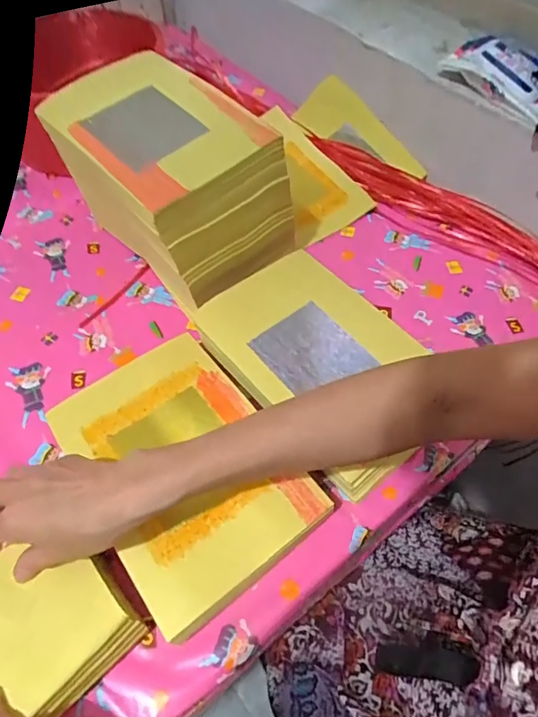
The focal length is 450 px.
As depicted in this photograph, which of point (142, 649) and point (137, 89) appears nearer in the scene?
point (142, 649)

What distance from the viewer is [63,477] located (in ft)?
1.045

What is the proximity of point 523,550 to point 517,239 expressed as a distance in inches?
14.89

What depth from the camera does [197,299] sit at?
0.501m

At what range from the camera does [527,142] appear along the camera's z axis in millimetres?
570

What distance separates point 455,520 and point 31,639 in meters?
0.461

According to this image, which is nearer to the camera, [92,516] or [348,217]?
[92,516]

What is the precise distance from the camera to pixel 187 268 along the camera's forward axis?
46.1 cm

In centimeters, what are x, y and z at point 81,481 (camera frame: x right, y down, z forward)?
(-13.1, 8.6, 31.5)

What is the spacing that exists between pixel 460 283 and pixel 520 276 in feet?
0.244

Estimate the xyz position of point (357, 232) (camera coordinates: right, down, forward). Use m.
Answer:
(0.123, -0.175, 0.626)

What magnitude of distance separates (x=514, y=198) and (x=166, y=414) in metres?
0.592

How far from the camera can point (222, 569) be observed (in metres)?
0.353

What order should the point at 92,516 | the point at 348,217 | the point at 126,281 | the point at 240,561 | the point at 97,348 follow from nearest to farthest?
the point at 92,516, the point at 240,561, the point at 97,348, the point at 126,281, the point at 348,217

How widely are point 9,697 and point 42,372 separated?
298 millimetres

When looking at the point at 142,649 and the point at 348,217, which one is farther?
the point at 348,217

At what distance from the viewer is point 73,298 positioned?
55.7cm

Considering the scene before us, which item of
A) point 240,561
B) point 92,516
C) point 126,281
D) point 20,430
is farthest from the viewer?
point 126,281

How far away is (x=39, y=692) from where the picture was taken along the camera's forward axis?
303 mm

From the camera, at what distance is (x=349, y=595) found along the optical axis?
57.1 cm

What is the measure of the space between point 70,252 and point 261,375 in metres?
0.342

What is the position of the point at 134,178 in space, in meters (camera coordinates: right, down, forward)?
(-0.127, -0.170, 0.425)

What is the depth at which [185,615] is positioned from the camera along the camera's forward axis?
33.4 cm
